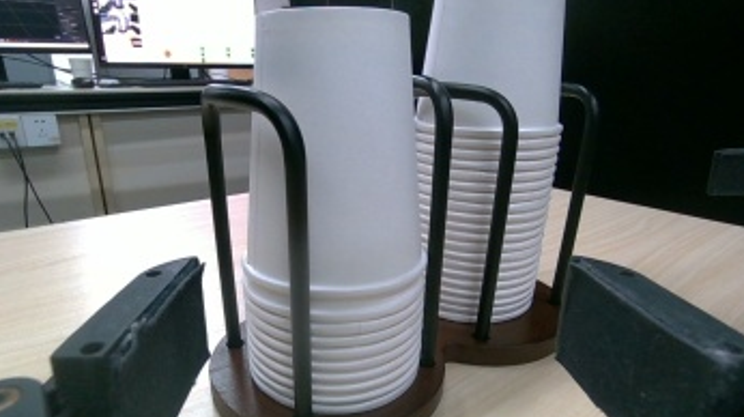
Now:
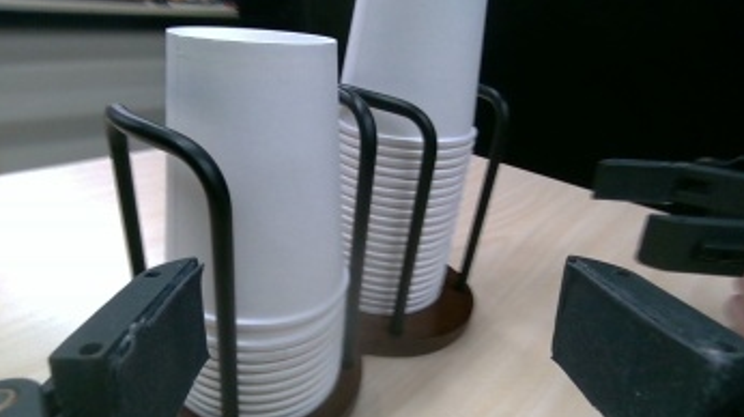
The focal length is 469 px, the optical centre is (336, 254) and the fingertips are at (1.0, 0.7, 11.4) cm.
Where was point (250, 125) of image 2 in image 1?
[326, 86]
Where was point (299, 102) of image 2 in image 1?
[372, 63]
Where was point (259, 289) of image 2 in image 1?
[333, 253]
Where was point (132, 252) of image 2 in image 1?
[219, 254]
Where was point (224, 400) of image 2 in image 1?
[296, 378]
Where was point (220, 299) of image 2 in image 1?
[293, 262]
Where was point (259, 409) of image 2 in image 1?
[332, 390]
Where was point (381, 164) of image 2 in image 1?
[460, 157]
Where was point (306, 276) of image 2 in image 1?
[382, 243]
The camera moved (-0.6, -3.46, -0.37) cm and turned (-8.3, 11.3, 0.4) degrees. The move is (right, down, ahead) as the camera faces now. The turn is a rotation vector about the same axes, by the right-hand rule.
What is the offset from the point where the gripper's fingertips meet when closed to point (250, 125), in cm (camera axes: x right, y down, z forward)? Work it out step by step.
In image 1: (326, 86)
Lens distortion: small
Corrected for the turn = (326, 86) rotated by (8.3, -11.3, -0.4) degrees = (226, -1)
Shift in y = -1 − 125 = -126 px
Pixels from centre = -1 − 254 = -255 px
Depth = (focal length × move down − pixels from centre × move ahead) ÷ shift = (469 × (-3.46) − (-255) × (-0.37)) ÷ (-126) = (-1622.74 − 94.35) ÷ (-126) = -1717.09 ÷ (-126) = 13.6 cm
Right of the camera = (x − centre x) × depth ÷ focal length = (250 − 336) × 13.6 ÷ 469 = -2.5 cm
Down from the camera = (y − centre y) × depth ÷ focal length = (125 − 254) × 13.6 ÷ 469 = -3.7 cm
From the fingertips = (right, down, depth) − fingertips = (-2.5, -3.7, 13.6) − (1.0, 0.7, 11.4) = (-3.5, -4.4, 2.2) cm
If I closed now, would that point be between the fingertips? no
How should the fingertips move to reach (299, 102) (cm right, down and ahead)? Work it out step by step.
In image 1: (372, 63)
Lens distortion: small
Corrected for the turn = (372, 63) rotated by (8.3, -11.3, -0.4) degrees = (277, -23)
Shift in y = -23 − 102 = -125 px
Pixels from centre = -23 − 254 = -277 px
Depth = (focal length × move down − pixels from centre × move ahead) ÷ shift = (469 × (-3.46) − (-277) × (-0.37)) ÷ (-125) = (-1622.74 − 102.49) ÷ (-125) = -1725.23 ÷ (-125) = 13.8 cm
Right of the camera = (x − centre x) × depth ÷ focal length = (299 − 336) × 13.8 ÷ 469 = -1.1 cm
Down from the camera = (y − centre y) × depth ÷ focal length = (102 − 254) × 13.8 ÷ 469 = -4.5 cm
From the fingertips = (right, down, depth) − fingertips = (-1.1, -4.5, 13.8) − (1.0, 0.7, 11.4) = (-2.1, -5.2, 2.4) cm
If I closed now, would that point be between the fingertips? no
